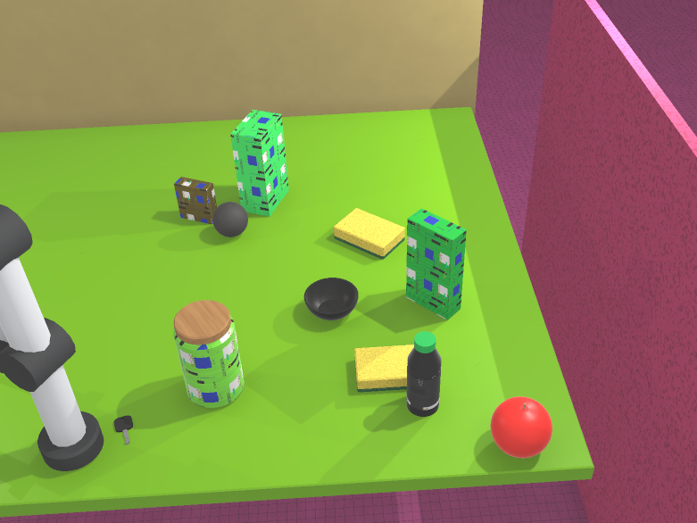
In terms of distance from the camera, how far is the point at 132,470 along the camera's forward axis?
3.723 feet

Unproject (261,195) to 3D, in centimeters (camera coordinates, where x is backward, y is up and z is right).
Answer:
(-156.0, 12.6, -16.8)

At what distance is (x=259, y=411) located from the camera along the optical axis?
1.21 metres

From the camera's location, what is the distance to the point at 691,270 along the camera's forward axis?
1.16 meters

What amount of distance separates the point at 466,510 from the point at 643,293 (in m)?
0.68

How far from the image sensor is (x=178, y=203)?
1571mm

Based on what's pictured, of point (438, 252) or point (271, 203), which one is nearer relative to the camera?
point (438, 252)

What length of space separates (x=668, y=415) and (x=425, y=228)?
1.586 ft

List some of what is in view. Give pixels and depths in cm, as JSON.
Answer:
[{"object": "jar", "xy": [208, 353], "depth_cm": 113.9}, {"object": "box", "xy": [260, 161], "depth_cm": 150.8}, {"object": "bottle", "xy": [423, 376], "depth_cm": 113.5}, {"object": "key", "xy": [124, 426], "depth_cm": 119.2}]

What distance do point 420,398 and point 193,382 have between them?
0.33m

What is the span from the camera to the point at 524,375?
1.25 m

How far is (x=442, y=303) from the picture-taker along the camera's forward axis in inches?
52.41

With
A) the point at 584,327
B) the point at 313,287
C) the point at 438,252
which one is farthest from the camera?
the point at 584,327

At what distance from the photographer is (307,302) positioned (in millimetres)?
1354

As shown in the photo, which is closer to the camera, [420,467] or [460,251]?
[420,467]

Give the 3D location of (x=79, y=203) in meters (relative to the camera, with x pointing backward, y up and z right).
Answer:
(-1.645, 0.119, -0.545)

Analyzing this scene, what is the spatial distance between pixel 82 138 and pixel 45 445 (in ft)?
2.98

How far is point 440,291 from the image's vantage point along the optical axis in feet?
4.33
